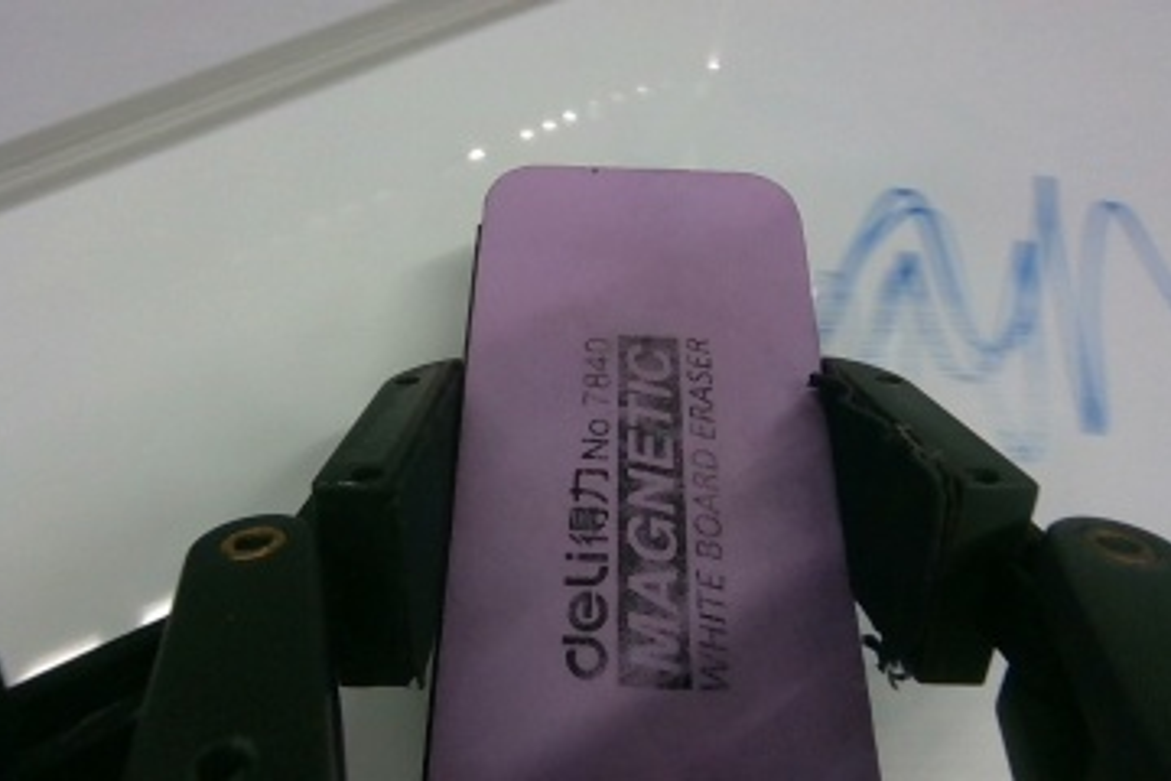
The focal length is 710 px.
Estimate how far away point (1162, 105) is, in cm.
16.3
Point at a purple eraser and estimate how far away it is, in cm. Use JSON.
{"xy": [652, 645], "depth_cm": 7.5}
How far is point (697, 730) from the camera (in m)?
0.07
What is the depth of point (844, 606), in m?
0.08
